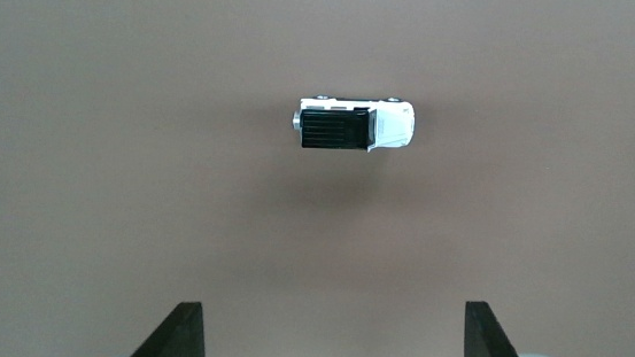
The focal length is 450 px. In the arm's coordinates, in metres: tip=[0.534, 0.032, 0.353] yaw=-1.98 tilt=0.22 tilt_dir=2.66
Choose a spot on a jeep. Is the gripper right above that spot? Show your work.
Jeep: pixel (355, 126)
Going straight down, the gripper lands at: (357, 113)
Offset right in the image ~ -0.003 m
Offset up in the image ~ -0.014 m
Image right, in the arm's axes = (cos(yaw), sin(yaw)) = (cos(-1.98), sin(-1.98)) = (-0.398, -0.917)
Image up, in the arm's axes = (-sin(yaw), cos(yaw)) = (0.917, -0.398)
Move = offset right * image right + offset up * image up = -0.003 * (-0.398, -0.917) + (-0.014) * (0.917, -0.398) = (-0.012, 0.008) m
Goal = tip + move = (0.534, 0.032) + (-0.012, 0.008) = (0.522, 0.040) m
Length of the move = sqrt((-0.012)**2 + 0.008**2) = 0.014 m
Lined up (within 0.02 m)? 0.014 < 0.02, so yes
